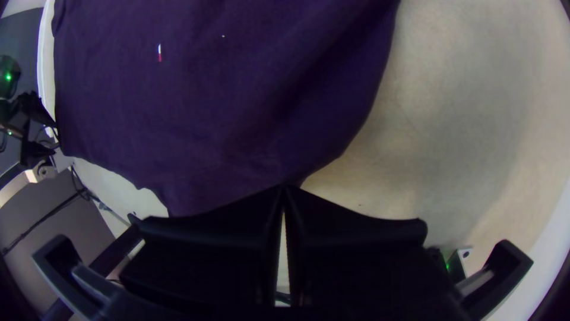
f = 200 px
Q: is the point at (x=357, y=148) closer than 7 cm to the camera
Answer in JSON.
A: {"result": false}
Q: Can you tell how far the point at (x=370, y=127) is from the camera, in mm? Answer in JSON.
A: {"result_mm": 101}
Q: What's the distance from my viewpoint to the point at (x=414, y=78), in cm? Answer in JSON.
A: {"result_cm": 8.6}
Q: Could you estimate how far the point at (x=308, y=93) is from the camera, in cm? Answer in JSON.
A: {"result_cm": 9.7}
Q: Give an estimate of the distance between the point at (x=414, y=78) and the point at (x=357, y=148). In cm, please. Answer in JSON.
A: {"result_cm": 4.9}
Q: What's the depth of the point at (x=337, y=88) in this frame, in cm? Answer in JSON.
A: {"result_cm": 9.3}
